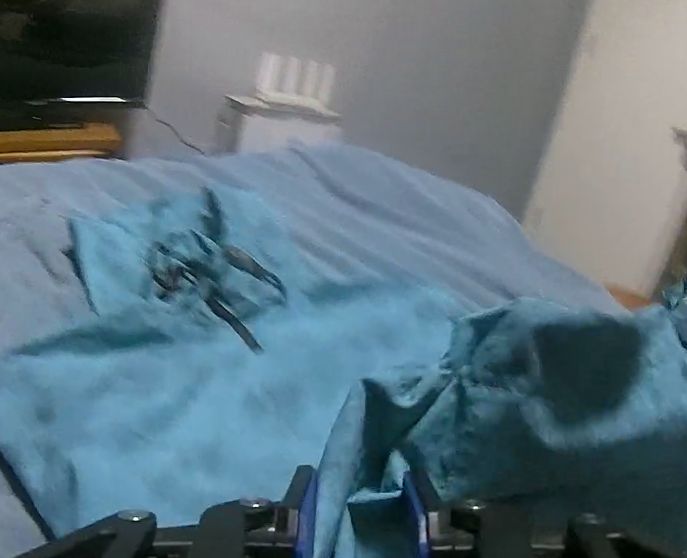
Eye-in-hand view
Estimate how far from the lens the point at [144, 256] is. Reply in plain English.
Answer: Roughly 2.0ft.
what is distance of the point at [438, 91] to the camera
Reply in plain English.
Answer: Somewhere near 7.8ft.
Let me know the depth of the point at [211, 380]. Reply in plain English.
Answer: Roughly 1.7ft from the viewpoint.
